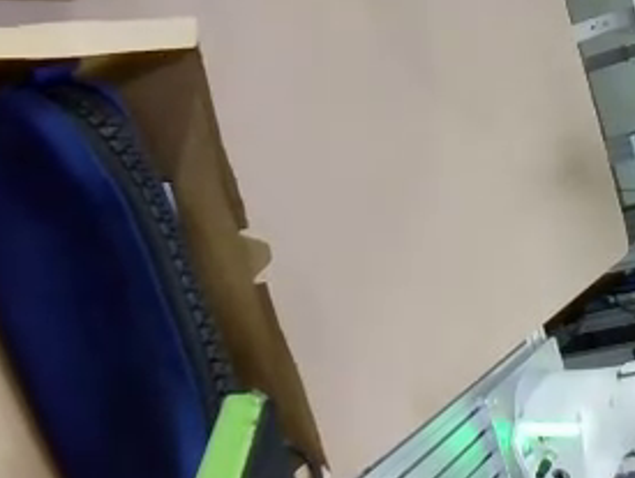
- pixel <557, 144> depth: 0.973 metres
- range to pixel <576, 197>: 0.988 metres
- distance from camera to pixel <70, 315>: 0.373 metres
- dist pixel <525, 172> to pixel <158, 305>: 0.609 metres
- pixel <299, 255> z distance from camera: 0.577 metres
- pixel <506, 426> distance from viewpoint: 0.993 metres
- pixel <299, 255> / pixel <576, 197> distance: 0.529 metres
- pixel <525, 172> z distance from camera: 0.882 metres
